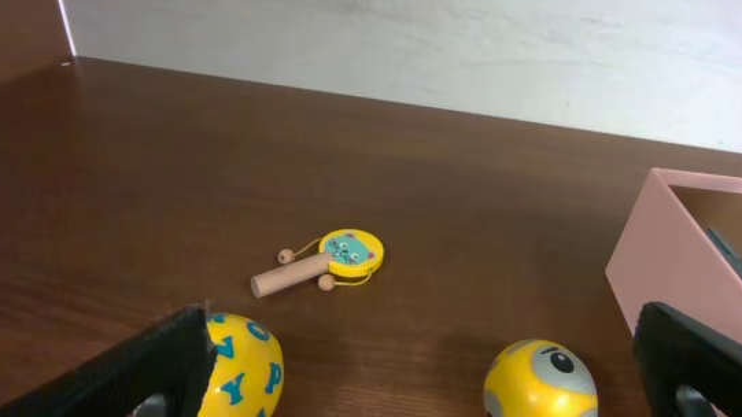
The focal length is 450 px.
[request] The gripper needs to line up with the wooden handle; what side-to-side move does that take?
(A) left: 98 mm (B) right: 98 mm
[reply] (A)
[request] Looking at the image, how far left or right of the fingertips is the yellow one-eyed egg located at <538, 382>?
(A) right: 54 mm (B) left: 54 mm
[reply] (A)
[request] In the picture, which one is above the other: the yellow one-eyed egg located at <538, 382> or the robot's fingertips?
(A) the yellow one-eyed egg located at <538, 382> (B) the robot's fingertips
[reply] (B)
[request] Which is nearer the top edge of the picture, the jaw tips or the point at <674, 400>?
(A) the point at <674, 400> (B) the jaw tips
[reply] (B)
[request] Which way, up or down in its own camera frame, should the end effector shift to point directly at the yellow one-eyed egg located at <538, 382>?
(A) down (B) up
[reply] (A)
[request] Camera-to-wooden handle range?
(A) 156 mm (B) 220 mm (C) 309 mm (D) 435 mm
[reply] (C)
